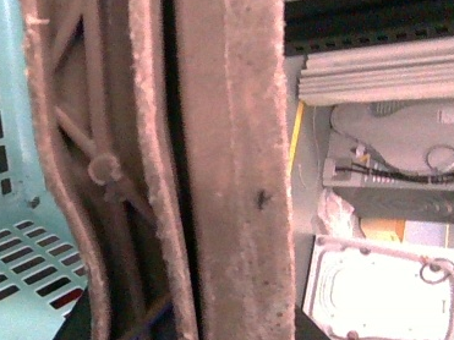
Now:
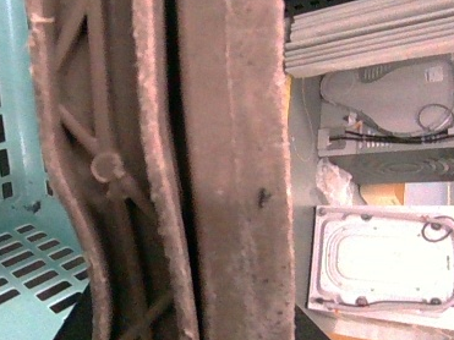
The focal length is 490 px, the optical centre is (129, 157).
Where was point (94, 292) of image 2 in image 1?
on the gripper
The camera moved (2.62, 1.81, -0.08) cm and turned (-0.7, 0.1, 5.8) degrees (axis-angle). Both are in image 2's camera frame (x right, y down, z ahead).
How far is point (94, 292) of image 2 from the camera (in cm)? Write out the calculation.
Match in image 1: it moves with the camera, so can't triangulate
Depth ≈ 7.2 cm
